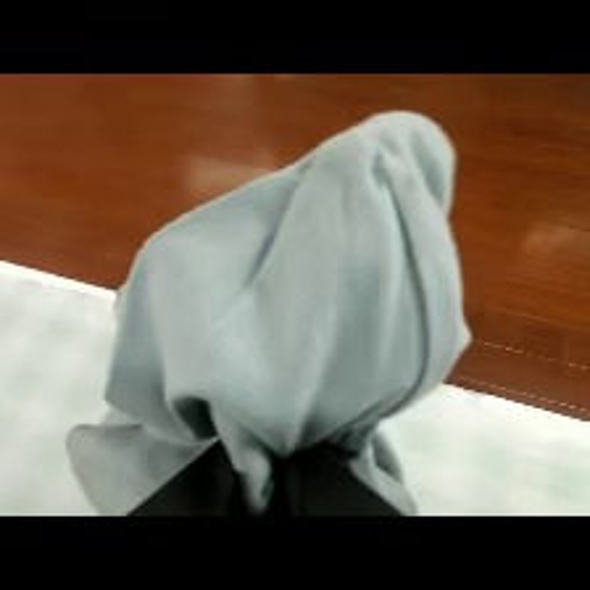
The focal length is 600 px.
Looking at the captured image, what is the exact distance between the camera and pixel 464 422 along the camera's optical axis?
64.3cm

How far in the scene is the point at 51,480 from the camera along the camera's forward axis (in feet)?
2.13

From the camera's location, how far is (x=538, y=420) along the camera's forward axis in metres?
0.64

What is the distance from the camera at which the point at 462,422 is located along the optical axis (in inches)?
25.33

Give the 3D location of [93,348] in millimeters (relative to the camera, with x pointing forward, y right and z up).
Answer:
(726, -196, -26)

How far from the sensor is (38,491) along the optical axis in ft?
2.11

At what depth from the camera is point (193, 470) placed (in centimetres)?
15.9

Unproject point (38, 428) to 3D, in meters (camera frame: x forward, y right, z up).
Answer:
(0.679, -0.245, -0.113)

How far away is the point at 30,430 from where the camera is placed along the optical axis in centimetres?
67.7

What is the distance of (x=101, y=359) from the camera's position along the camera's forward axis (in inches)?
27.99

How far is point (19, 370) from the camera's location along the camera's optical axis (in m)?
0.71
